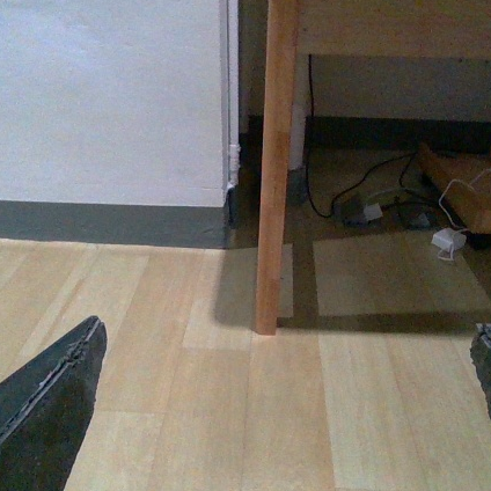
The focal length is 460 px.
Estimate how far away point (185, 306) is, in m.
0.920
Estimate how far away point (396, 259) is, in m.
1.081
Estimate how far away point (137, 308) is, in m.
0.912
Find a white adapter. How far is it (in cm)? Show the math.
Location: (447, 239)
Edges: (435, 235), (461, 246)
Size in pixels = sqrt((461 - 435)^2 + (246 - 235)^2) = 28 px
True size ≈ 6.6 cm
Distance from the camera = focal length * true size / size in pixels = 460 * 6.6 / 28 = 108.4 cm
